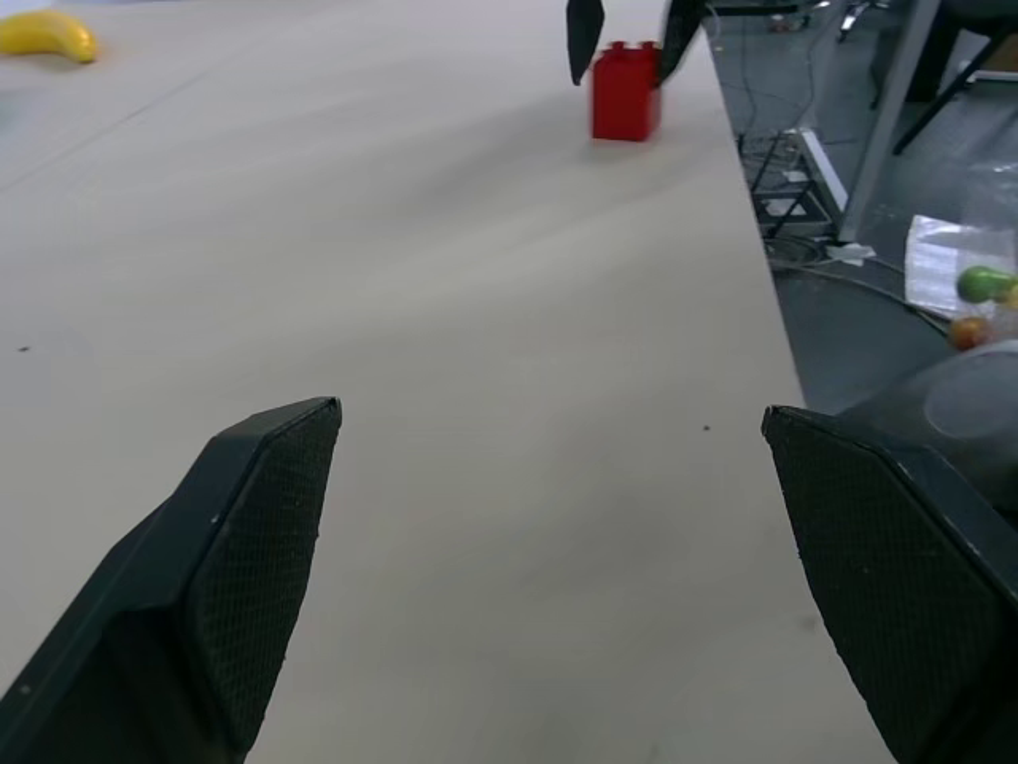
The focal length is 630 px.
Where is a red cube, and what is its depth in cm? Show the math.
Location: (624, 91)
Endpoints: (592, 91), (659, 91)
Size in pixels = 659 - 592 = 67 px
True size ~ 3.5 cm
Distance from the camera = focal length * true size / size in pixels = 630 * 3.5 / 67 = 32.9 cm
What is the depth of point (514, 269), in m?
0.249
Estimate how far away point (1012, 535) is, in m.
0.063
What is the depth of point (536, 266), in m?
0.248
